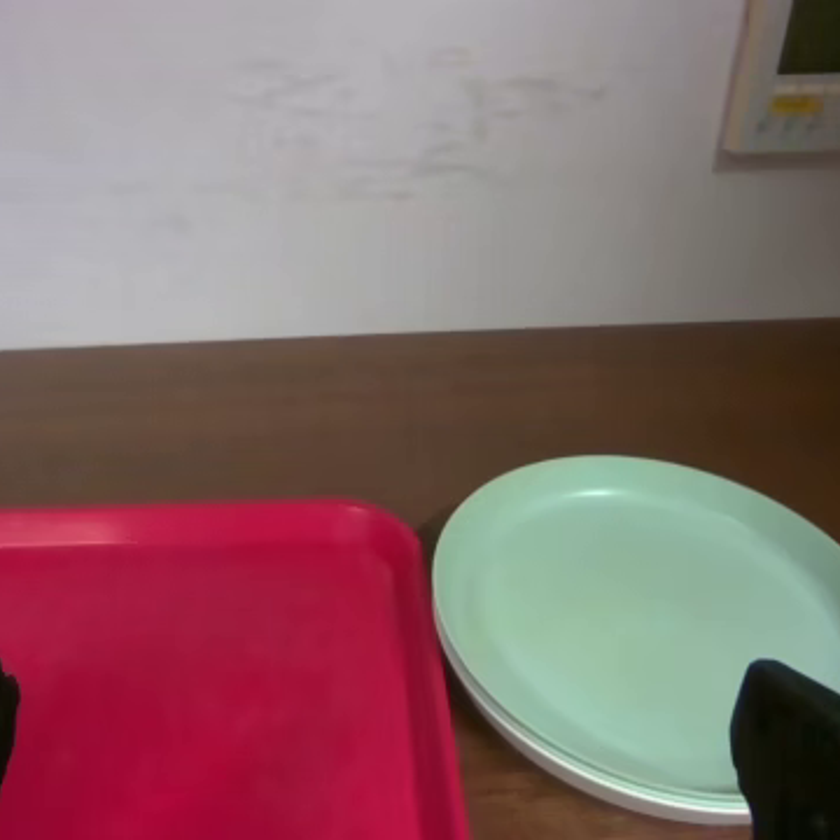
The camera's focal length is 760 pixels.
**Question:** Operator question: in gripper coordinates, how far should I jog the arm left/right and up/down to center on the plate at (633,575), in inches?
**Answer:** 4.8 inches to the right, 5.7 inches down.

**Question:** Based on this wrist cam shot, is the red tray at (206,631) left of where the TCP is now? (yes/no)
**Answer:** Yes.

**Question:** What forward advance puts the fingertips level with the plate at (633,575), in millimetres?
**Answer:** Approx. 222 millimetres.

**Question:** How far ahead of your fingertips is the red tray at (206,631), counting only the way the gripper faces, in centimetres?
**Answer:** Approx. 19.3 centimetres.

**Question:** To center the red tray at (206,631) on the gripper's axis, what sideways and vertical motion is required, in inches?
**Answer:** 2.9 inches to the left, 6.1 inches down.

